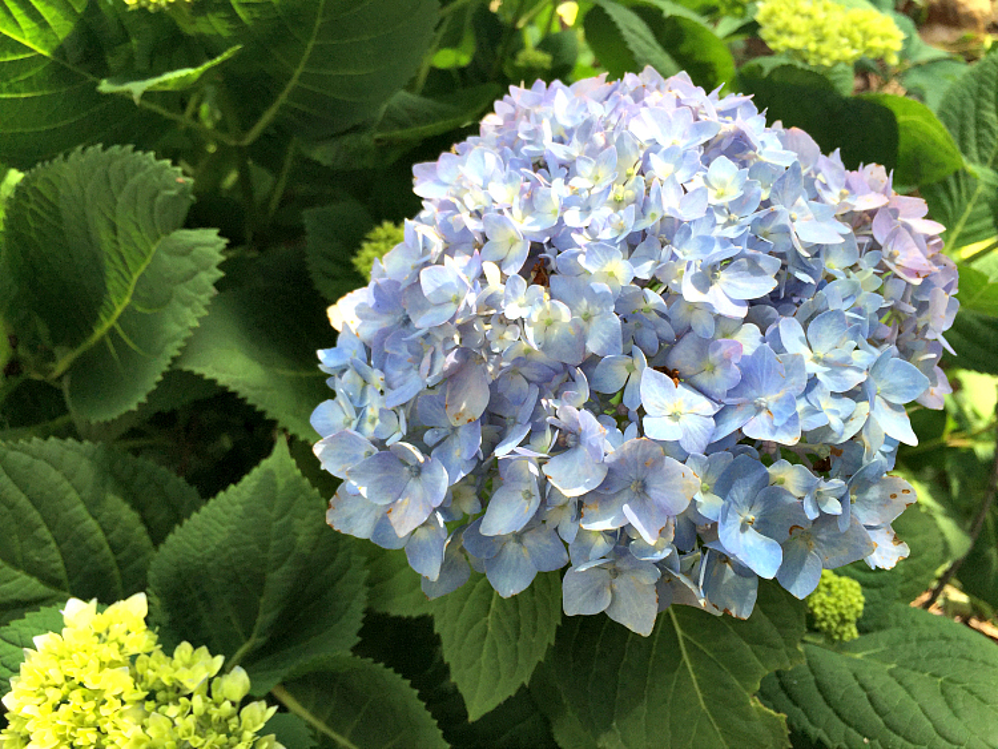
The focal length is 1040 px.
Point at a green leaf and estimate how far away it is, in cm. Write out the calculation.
Pixel: (261, 575)
Opposite edges: (176, 532), (359, 625)
Size in the image = sqrt((359 - 176)^2 + (625 - 532)^2) = 205 px
Actual size ≈ 7.1 cm
Depth = focal length * actual size / size in the image = 1040 * 7.1 / 205 = 36.0 cm
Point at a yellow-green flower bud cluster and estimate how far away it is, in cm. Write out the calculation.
Pixel: (836, 607)
Opposite edges: (833, 572), (838, 641)
Size in the image = sqrt((838 - 833)^2 + (641 - 572)^2) = 69 px
Actual size ≈ 2.7 cm
Depth = focal length * actual size / size in the image = 1040 * 2.7 / 69 = 40.7 cm
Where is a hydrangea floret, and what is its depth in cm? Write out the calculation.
Pixel: (636, 357)
Opposite edges: (312, 421), (956, 288)
Size in the image = sqrt((956 - 312)^2 + (421 - 288)^2) = 658 px
Actual size ≈ 18.3 cm
Depth = focal length * actual size / size in the image = 1040 * 18.3 / 658 = 28.9 cm
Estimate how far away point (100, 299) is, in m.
0.391
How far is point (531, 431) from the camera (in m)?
0.285
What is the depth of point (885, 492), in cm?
28.7
